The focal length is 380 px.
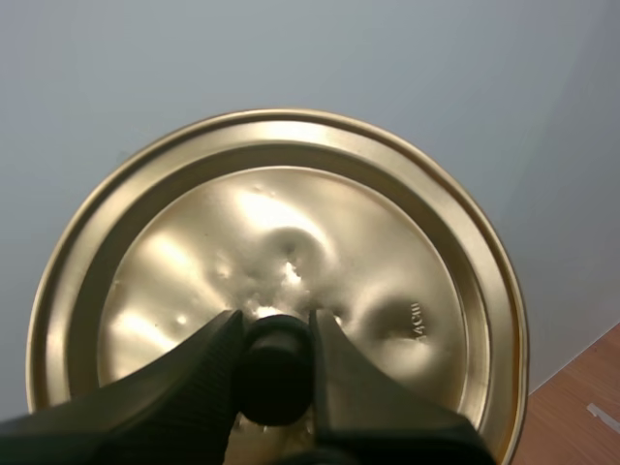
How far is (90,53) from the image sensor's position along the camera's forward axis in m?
0.261

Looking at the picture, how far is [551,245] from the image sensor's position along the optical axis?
47.0cm

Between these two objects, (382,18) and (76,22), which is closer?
(76,22)

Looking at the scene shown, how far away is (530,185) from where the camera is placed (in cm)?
42.3

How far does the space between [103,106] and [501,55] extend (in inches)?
13.83

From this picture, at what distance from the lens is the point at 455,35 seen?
334 millimetres

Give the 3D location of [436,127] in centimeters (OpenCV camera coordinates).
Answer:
(11.3, -9.7, 35.5)

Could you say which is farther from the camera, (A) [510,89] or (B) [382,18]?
(A) [510,89]

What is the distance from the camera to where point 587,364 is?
0.560m

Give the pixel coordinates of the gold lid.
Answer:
(282,281)

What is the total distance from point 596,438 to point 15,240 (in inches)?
26.70

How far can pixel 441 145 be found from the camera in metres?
0.363

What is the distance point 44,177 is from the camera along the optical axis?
0.891ft

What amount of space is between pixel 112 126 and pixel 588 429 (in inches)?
25.85

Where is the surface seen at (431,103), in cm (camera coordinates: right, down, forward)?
(10.6, -11.7, 34.6)

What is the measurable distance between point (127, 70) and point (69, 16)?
0.044 metres

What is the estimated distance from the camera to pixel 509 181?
409mm

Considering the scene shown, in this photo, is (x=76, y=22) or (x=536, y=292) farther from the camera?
(x=536, y=292)
